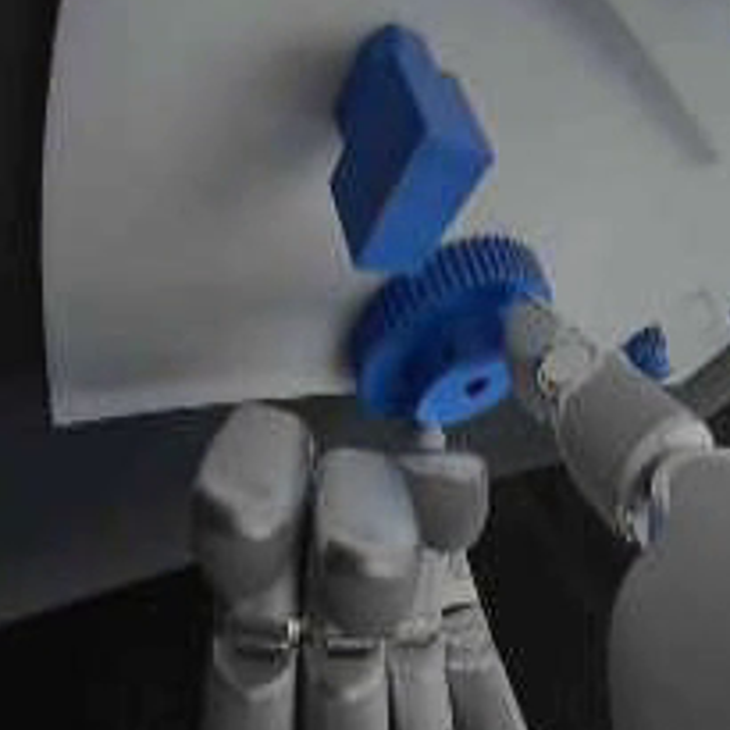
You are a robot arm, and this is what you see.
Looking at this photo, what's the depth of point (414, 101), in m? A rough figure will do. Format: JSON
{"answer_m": 0.06}
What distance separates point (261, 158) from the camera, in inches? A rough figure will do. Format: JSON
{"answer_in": 3}
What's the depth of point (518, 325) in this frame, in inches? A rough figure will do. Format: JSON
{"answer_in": 4}
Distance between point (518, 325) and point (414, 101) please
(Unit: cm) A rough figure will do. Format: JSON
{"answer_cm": 6}
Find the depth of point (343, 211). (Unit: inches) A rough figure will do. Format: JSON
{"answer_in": 3}
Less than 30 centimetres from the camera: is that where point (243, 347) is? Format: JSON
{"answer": true}
